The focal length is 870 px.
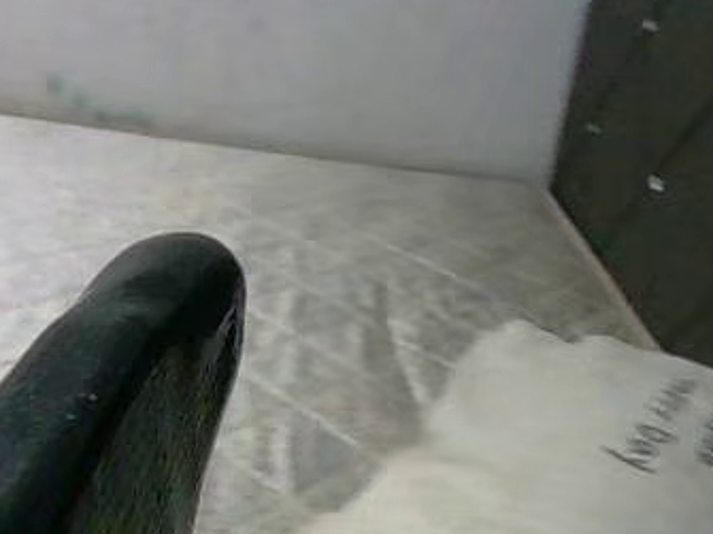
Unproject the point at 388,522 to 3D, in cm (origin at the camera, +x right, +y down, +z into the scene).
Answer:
(2.0, 14.7, 50.4)

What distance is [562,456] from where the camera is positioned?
1.766 feet

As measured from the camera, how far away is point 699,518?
49.3 centimetres

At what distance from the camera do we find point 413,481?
53.6cm

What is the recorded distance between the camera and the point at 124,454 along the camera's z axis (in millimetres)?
72

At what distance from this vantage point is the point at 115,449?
7.0 cm

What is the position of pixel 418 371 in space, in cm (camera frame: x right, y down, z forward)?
(6.7, 11.0, 91.6)

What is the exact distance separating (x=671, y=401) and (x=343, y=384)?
1.187 feet

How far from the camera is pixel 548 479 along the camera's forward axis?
20.27 inches

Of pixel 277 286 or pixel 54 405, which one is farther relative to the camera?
pixel 277 286

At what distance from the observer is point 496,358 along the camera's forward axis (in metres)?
0.746

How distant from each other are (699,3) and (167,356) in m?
1.066

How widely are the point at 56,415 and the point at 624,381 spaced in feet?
2.051

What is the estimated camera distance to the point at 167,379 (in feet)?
0.265

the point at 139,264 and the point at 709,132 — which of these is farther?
the point at 709,132

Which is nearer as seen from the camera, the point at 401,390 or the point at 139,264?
the point at 139,264

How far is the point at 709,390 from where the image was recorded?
63.2cm

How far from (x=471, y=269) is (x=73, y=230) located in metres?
0.509

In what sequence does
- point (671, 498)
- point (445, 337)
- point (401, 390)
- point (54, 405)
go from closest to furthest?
point (54, 405)
point (671, 498)
point (401, 390)
point (445, 337)

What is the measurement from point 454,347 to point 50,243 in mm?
493

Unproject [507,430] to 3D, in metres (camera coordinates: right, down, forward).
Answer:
(0.104, 0.112, 0.586)

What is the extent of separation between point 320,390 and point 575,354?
0.874ft

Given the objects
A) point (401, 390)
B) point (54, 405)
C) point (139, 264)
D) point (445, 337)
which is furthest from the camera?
point (445, 337)
